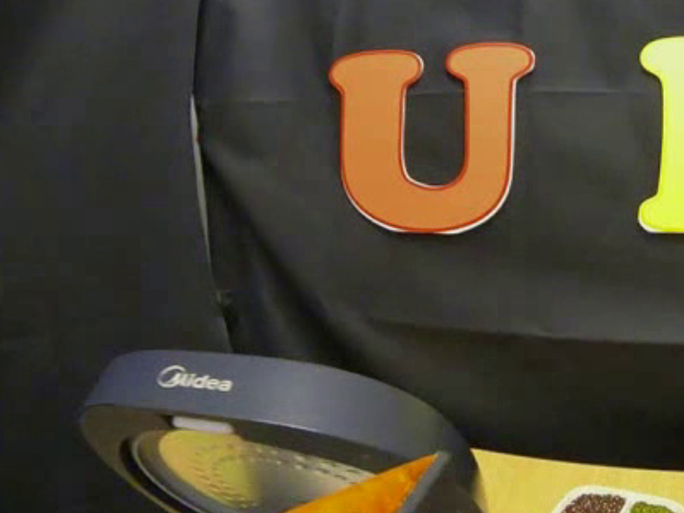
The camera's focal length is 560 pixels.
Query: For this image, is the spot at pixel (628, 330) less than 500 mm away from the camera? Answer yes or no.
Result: no
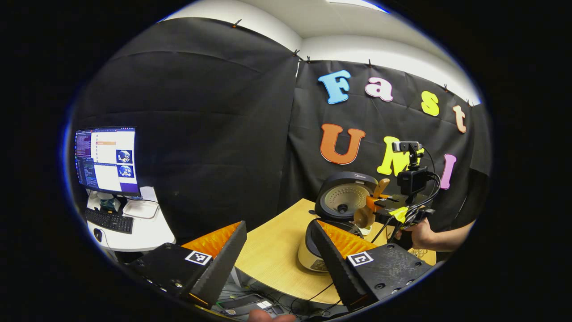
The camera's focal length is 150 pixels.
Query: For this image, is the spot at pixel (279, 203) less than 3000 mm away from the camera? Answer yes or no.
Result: yes
